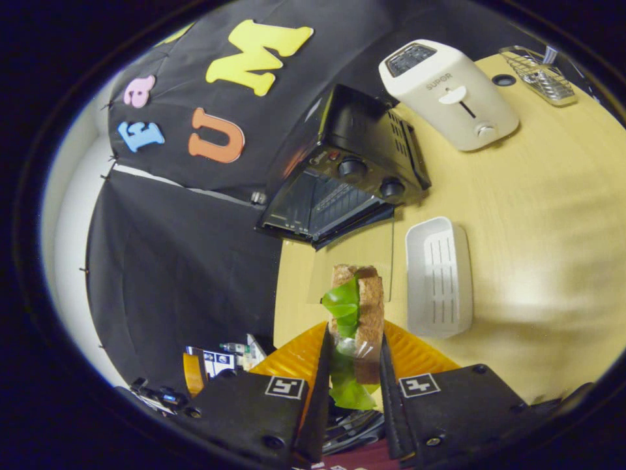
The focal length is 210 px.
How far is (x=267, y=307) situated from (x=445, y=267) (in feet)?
4.096

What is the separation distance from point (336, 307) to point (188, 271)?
1.388m

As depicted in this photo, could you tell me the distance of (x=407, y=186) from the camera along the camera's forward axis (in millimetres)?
266

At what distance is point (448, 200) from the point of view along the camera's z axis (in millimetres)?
261

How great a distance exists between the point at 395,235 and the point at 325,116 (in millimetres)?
243

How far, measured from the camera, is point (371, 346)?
9.9 centimetres

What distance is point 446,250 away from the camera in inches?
8.75

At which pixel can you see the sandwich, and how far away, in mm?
(357,313), 108 mm

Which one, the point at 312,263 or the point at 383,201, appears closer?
the point at 383,201

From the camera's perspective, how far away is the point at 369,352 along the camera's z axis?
0.322ft

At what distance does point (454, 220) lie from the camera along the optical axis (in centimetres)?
24.2

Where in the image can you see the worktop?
[545, 215]

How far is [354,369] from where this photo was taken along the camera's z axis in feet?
0.318

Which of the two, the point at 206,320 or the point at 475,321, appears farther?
the point at 206,320

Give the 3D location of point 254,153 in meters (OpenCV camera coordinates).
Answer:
(-0.264, -0.396, 0.829)

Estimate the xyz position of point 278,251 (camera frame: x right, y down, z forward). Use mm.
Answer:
(-224, 121, 1345)

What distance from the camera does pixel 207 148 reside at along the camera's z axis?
2.628 ft

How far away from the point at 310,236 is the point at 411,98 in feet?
1.321

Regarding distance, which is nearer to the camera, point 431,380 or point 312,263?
point 431,380
